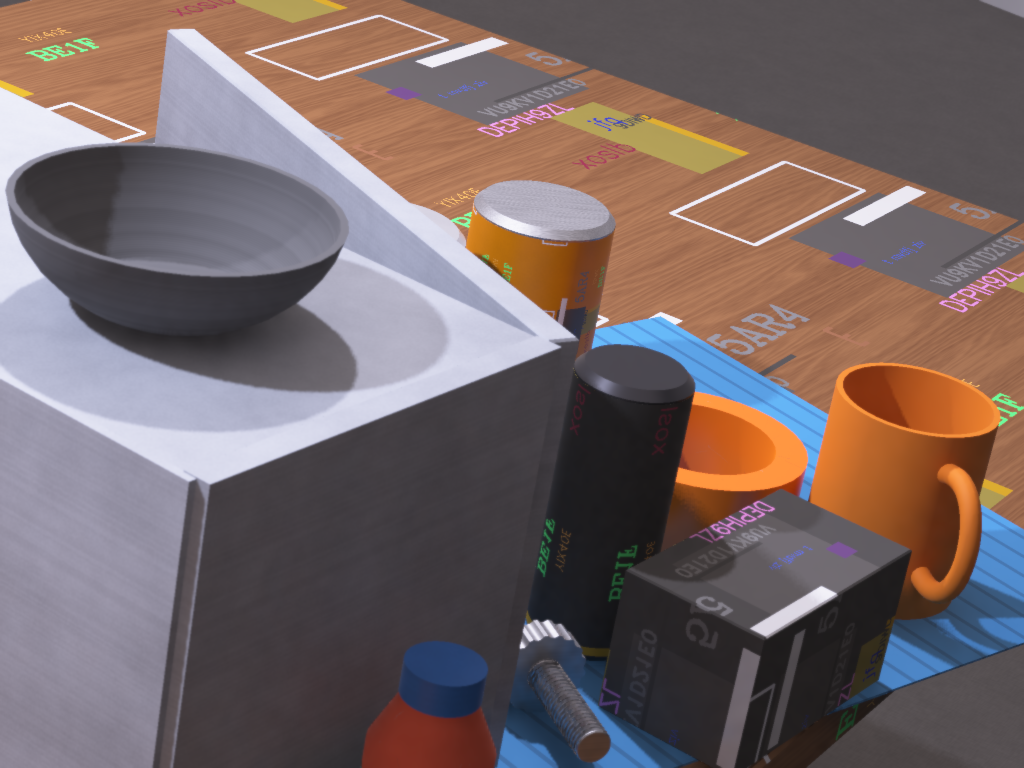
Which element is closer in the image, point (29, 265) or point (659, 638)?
point (29, 265)

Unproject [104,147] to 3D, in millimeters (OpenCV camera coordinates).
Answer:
(-152, -88, 995)

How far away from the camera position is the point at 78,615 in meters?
0.898

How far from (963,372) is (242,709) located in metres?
0.738

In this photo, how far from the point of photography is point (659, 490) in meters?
1.146

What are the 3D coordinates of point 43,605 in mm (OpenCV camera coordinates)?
(-160, 75, 908)

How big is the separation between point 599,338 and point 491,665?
19.06 inches

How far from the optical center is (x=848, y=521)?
1191mm

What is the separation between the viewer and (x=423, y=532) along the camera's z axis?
964 millimetres

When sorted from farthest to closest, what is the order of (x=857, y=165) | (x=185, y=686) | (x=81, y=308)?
(x=857, y=165)
(x=81, y=308)
(x=185, y=686)

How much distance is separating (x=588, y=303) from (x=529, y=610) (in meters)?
0.232

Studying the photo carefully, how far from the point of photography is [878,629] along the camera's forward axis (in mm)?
1180

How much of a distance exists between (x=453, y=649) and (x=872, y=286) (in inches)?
29.83

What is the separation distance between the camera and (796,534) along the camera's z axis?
117.1 centimetres

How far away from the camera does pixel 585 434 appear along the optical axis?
1135 mm

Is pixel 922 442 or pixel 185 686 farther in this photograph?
pixel 922 442

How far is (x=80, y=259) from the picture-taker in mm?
904
